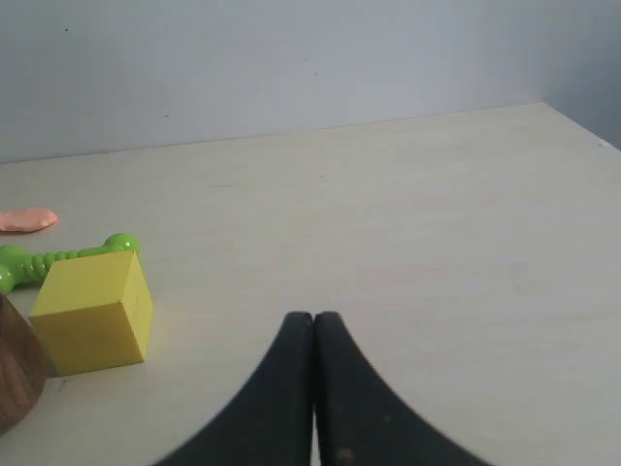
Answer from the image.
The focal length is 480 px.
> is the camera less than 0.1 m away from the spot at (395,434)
yes
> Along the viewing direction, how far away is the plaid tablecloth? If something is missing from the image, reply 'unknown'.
unknown
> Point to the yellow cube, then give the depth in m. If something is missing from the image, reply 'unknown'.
(93,311), 0.322 m
